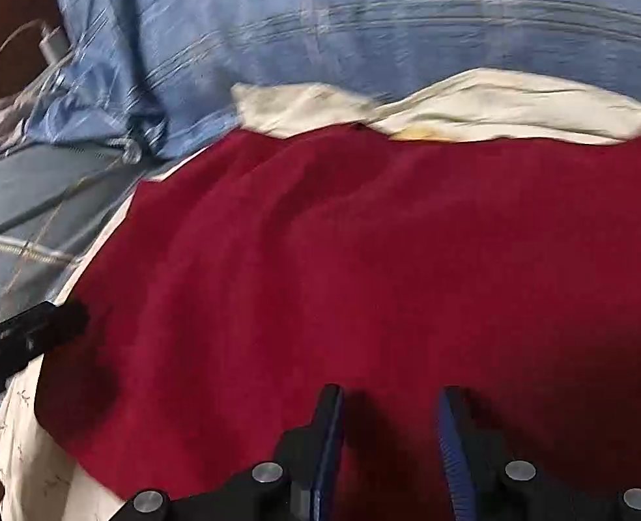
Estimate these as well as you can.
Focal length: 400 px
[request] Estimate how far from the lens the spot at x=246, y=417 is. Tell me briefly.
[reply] From where the picture was taken, the spot at x=246, y=417 is about 0.148m away.
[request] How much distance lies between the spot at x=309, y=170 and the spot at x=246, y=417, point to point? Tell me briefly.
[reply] The spot at x=309, y=170 and the spot at x=246, y=417 sit about 0.133m from each other.
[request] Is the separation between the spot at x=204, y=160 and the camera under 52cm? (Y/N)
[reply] Y
